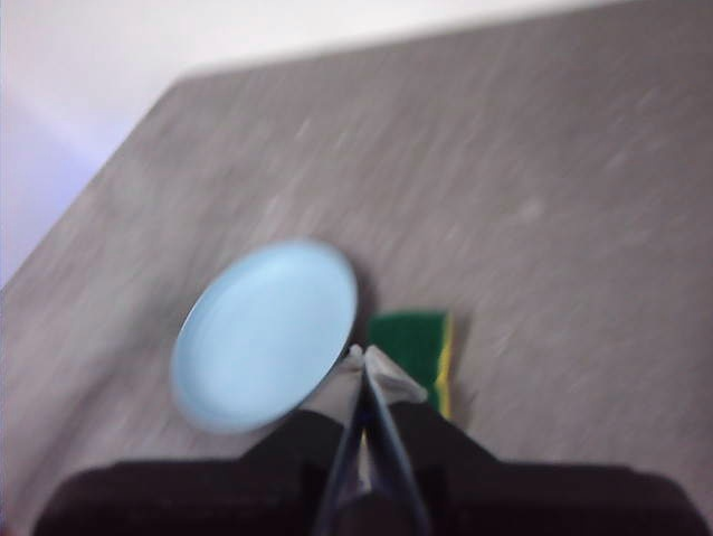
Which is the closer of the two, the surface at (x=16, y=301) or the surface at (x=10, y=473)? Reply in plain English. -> From the camera's viewpoint, the closer of the surface at (x=16, y=301) and the surface at (x=10, y=473) is the surface at (x=10, y=473).
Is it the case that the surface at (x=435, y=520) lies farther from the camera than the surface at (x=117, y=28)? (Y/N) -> N
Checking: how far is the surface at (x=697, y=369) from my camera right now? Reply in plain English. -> The image puts the surface at (x=697, y=369) at a depth of 328 mm.
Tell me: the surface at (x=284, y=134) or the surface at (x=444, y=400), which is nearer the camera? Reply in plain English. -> Depth-wise, of the surface at (x=284, y=134) and the surface at (x=444, y=400), the nearer is the surface at (x=444, y=400).
